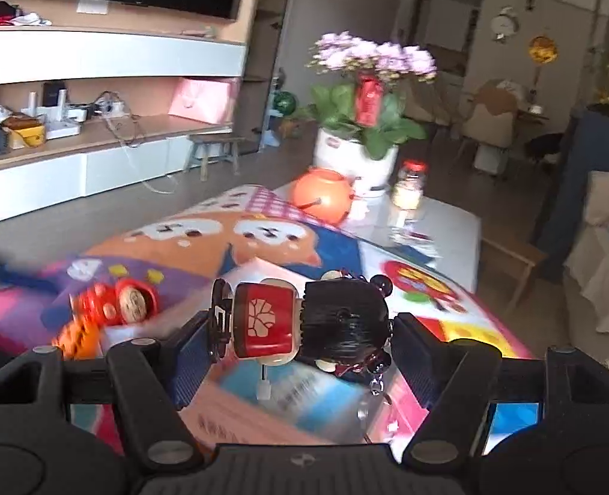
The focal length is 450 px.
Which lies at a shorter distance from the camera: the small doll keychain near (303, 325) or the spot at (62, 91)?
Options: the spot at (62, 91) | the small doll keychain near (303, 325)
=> the small doll keychain near (303, 325)
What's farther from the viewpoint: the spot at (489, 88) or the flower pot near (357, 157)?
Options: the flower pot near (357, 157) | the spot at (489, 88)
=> the spot at (489, 88)
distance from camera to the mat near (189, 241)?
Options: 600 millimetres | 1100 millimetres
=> 600 millimetres
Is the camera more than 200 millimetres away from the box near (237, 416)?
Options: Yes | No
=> Yes
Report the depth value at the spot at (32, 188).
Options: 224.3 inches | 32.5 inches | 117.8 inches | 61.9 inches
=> 61.9 inches
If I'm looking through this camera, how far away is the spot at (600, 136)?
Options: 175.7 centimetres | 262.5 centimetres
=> 175.7 centimetres
